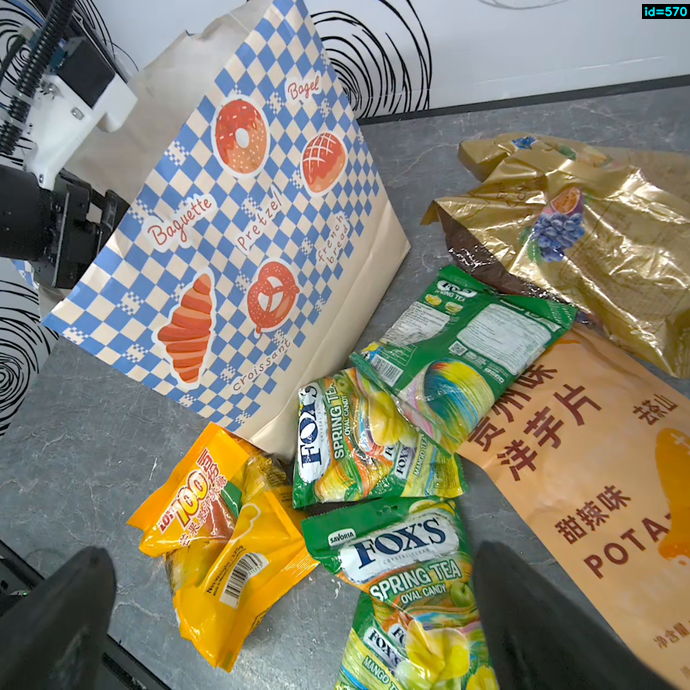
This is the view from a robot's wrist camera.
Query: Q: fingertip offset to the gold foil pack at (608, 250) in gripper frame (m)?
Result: 0.271 meters right, 0.005 meters up, 0.259 meters forward.
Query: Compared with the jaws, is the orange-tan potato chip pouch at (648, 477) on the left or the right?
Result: Right.
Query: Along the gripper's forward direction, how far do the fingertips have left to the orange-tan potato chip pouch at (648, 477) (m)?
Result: About 0.132 meters.
